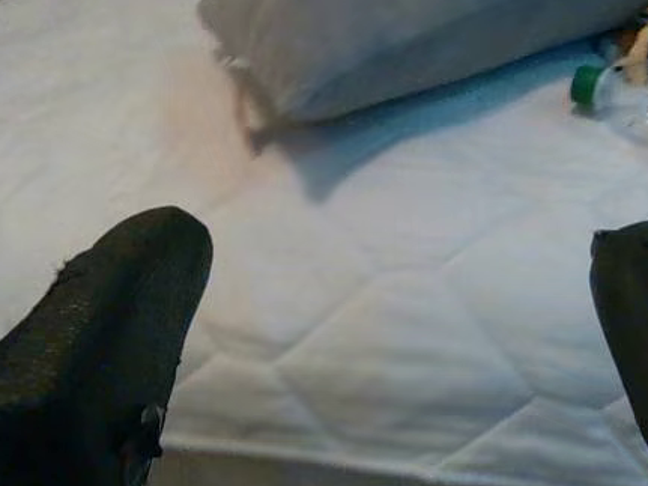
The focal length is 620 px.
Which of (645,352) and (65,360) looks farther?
(645,352)

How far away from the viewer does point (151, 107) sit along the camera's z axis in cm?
58.3

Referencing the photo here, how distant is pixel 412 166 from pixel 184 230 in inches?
14.56

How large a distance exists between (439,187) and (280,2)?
0.550 feet

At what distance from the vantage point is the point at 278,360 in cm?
39.7

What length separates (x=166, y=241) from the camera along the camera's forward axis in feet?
0.292

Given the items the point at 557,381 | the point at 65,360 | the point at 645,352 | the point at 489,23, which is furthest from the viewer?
the point at 489,23

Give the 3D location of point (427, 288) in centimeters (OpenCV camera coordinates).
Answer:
(6.5, 2.8, 38.8)

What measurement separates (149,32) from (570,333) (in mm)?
585

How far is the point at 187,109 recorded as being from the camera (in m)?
0.569

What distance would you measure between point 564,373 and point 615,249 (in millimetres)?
290

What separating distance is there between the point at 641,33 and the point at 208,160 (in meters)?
0.356

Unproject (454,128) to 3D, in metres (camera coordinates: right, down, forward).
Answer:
(0.101, -0.088, 0.473)

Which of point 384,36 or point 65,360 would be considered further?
point 384,36

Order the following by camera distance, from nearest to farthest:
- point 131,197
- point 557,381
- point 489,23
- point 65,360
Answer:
point 65,360 → point 557,381 → point 489,23 → point 131,197

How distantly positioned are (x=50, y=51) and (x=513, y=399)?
643mm

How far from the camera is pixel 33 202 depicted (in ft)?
1.649

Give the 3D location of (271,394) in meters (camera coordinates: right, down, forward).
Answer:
(-0.033, 0.096, 0.402)

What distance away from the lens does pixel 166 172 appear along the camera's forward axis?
502mm

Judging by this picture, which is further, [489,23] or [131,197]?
[131,197]

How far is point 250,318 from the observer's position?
0.406 metres

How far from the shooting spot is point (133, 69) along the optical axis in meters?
0.648

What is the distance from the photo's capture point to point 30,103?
631 mm
